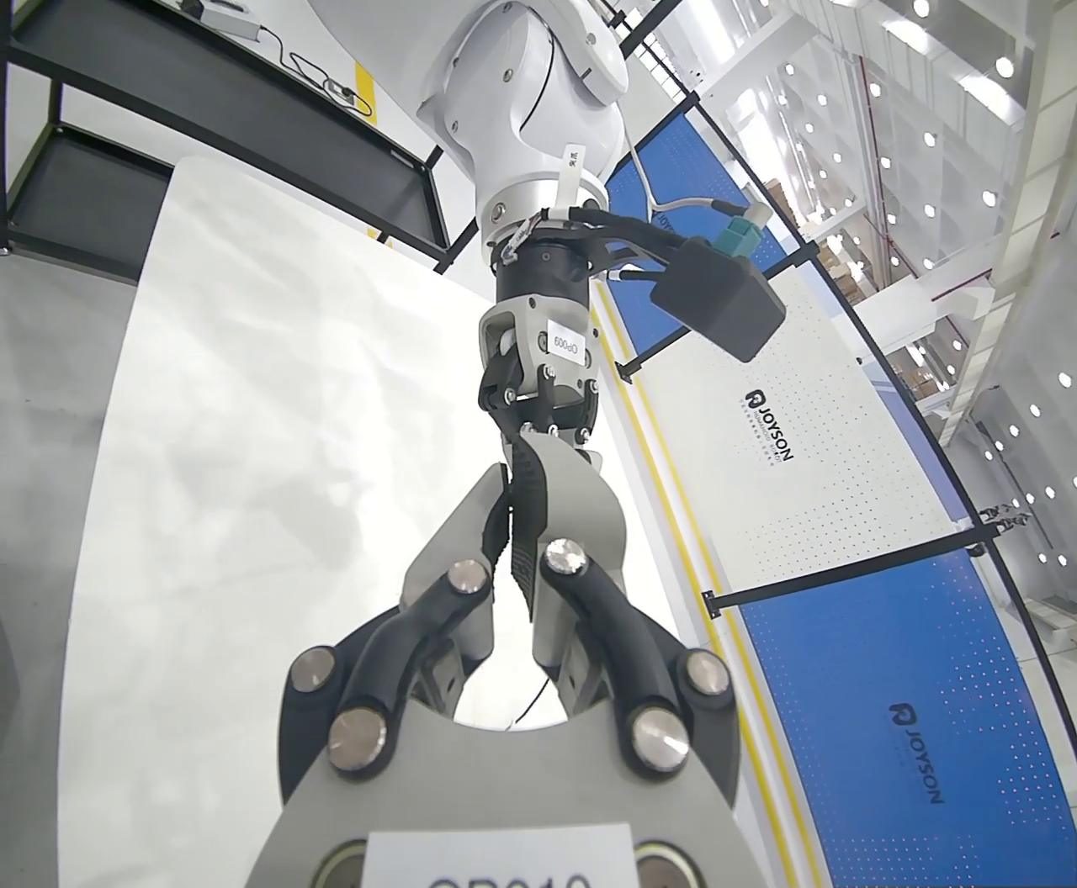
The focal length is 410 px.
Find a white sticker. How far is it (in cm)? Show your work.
Position in the image: (559, 855)
Endpoints: (365, 856), (633, 856)
Apparent size = 633 - 365 = 268 px
True size: about 3.2 cm
Depth = focal length * true size / apparent size = 410 * 3.2 / 268 = 4.9 cm
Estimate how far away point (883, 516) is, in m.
1.220
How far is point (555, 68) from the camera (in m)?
0.204
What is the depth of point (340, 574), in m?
0.276
